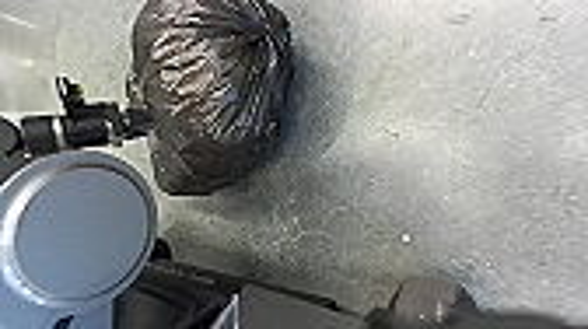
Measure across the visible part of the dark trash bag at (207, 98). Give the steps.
Actual size ≈ 20.2 cm
Edge pixels: (138, 98), (285, 98)
Size in pixels = 285 - 138 = 147 px
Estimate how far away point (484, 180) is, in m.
0.354
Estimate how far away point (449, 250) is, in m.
0.376
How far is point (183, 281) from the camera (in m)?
0.376
